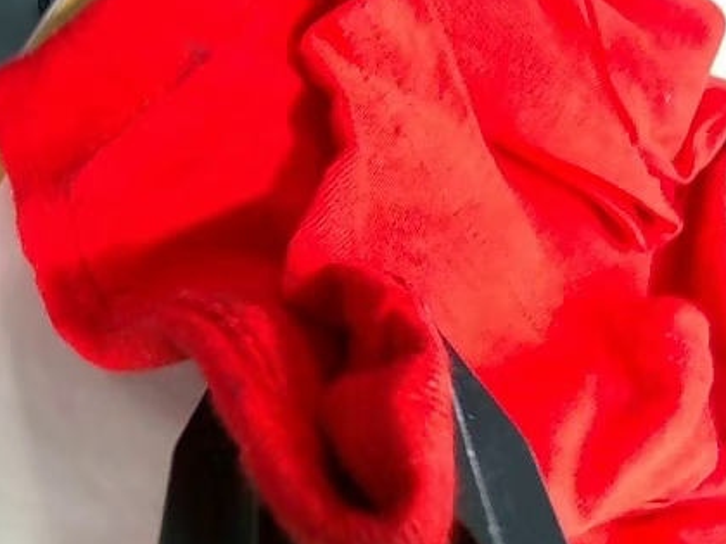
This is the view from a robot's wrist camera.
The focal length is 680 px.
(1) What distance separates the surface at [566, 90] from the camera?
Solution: 0.165 m
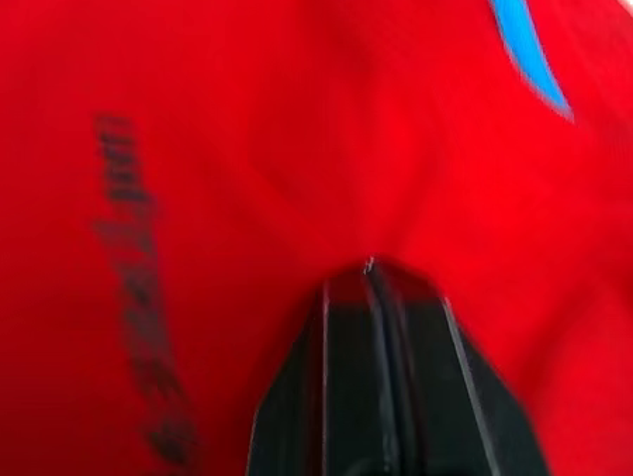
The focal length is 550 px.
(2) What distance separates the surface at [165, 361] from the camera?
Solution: 0.080 m
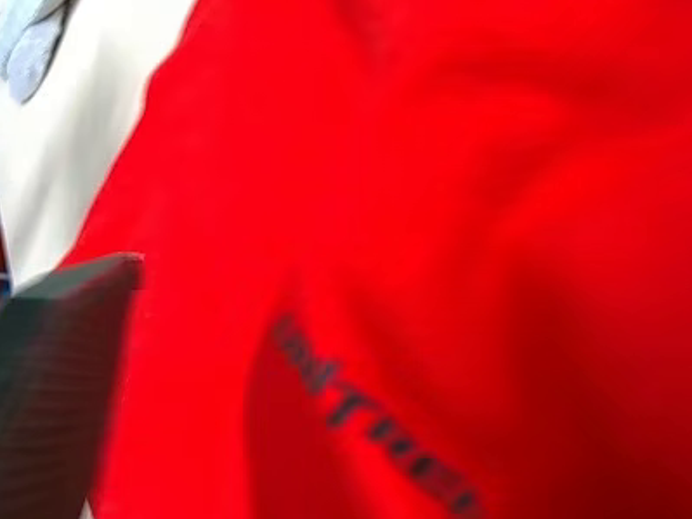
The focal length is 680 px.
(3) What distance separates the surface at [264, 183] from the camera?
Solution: 0.175 m
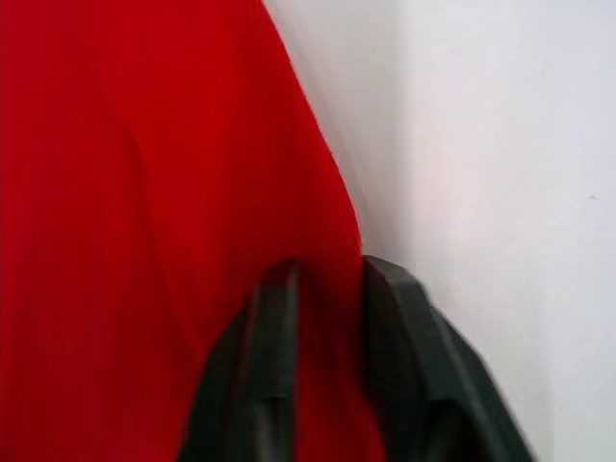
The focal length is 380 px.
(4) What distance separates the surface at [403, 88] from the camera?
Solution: 0.095 m
